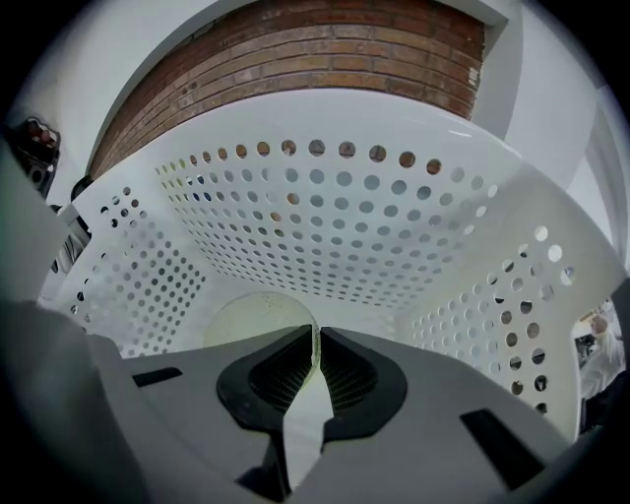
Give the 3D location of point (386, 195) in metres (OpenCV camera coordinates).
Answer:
(0.043, -0.035, 0.081)

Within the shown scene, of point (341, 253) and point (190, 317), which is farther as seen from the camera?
point (190, 317)

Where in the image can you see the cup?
[257, 318]

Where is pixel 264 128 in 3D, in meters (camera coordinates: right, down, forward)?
(-0.028, -0.069, 0.066)

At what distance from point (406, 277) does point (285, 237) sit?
117 mm

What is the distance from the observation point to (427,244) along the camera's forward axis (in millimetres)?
97

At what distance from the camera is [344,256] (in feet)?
0.417

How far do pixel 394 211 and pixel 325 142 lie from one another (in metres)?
0.058

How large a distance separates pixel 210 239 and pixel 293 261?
0.341 ft

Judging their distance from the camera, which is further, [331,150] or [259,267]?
[259,267]

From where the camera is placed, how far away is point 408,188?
0.243ft

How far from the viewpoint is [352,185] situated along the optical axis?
8.2 cm

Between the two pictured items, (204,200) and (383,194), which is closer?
(383,194)

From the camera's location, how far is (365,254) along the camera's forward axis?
0.120 metres

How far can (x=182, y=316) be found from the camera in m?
0.162

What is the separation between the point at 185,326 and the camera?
0.163 meters

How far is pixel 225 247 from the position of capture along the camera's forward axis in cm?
15.7

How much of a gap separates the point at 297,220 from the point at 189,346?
23.6cm
